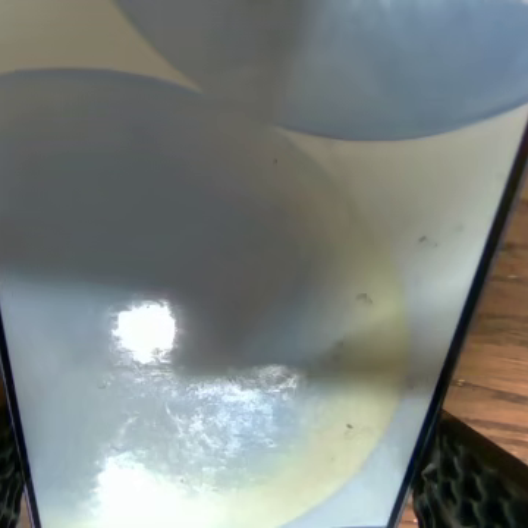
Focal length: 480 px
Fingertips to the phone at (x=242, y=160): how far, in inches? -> 2.2
